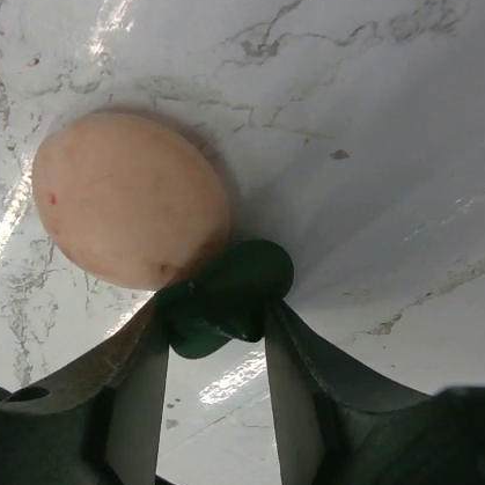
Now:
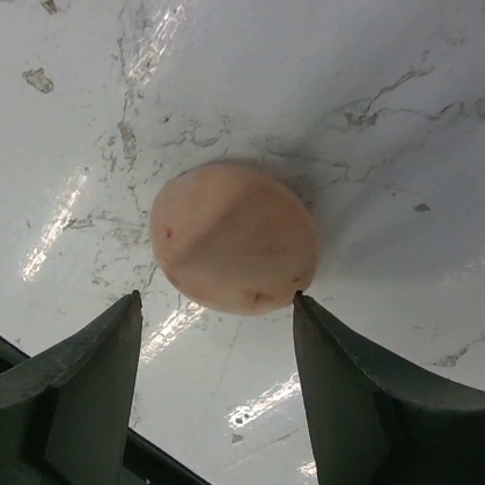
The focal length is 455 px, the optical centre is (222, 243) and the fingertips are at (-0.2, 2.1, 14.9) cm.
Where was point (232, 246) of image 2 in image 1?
[124, 210]
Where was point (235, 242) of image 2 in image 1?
[127, 205]
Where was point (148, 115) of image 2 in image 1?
[14, 56]
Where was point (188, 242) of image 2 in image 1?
[75, 208]
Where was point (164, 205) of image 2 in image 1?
[43, 165]
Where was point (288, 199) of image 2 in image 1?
[185, 152]
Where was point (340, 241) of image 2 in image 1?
[254, 199]
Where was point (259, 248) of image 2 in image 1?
[155, 211]
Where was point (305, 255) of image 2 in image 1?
[210, 217]
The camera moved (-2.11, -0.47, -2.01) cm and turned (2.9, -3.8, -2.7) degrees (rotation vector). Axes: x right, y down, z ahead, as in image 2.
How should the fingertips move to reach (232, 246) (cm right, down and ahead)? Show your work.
Same point in image 1: (124, 210)
Lens distortion: small
With the camera's turn undone = (124, 210) rotated by (-2.9, 3.8, 2.7) degrees = (156, 230)
Shift in x = 156 - 232 = -76 px
Pixels from centre = 156 - 222 = -66 px
Depth = (focal length * move right - pixels from centre * move ahead) / shift = (455 * (-2.11) - (-66) * (-2.01)) / (-76) = (-960.05 - 132.66) / (-76) = -1092.71 / (-76) = 14.4 cm
Right of the camera = (x - centre x) * depth / focal length = (232 - 222) * 14.4 / 455 = 0.3 cm
Down from the camera = (y - centre y) * depth / focal length = (246 - 243) * 14.4 / 455 = 0.1 cm
Offset = (right, down, depth) - fingertips = (0.3, 0.1, 14.4) - (-0.2, 2.1, 14.9) = (0.5, -2.0, -0.5) cm
Between the fingers? maybe
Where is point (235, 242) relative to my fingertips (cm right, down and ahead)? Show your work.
Same point in image 1: (127, 205)
Lens distortion: small
With the camera's turn undone = (127, 205) rotated by (-2.9, 3.8, 2.7) degrees = (160, 225)
Shift in x = 160 - 235 = -75 px
Pixels from centre = 160 - 222 = -62 px
Depth = (focal length * move right - pixels from centre * move ahead) / shift = (455 * (-2.11) - (-62) * (-2.01)) / (-75) = (-960.05 - 124.62) / (-75) = -1084.67 / (-75) = 14.5 cm
Right of the camera = (x - centre x) * depth / focal length = (235 - 222) * 14.5 / 455 = 0.4 cm
Down from the camera = (y - centre y) * depth / focal length = (242 - 243) * 14.5 / 455 = 0.0 cm
Offset = (right, down, depth) - fingertips = (0.4, 0.0, 14.5) - (-0.2, 2.1, 14.9) = (0.6, -2.1, -0.4) cm
Between the fingers? maybe
